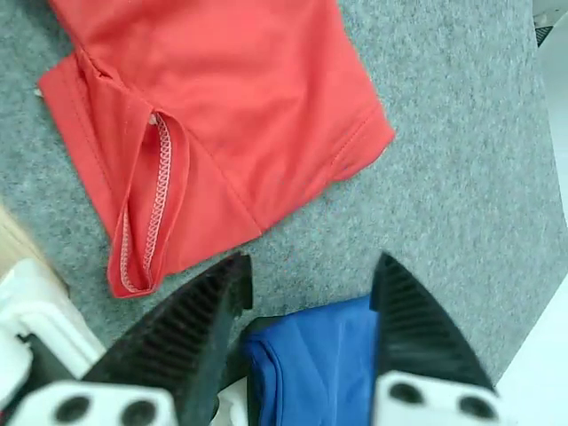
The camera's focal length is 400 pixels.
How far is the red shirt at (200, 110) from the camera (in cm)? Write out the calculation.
Physical size: about 19.5 cm
Edge pixels: (71, 156), (356, 56)
Apparent size = sqrt((356 - 71)^2 + (156 - 56)^2) = 302 px
Depth = focal length * physical size / apparent size = 400 * 19.5 / 302 = 25.8 cm
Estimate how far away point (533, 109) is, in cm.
43.5
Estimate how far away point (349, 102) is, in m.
0.283
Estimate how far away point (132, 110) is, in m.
0.200
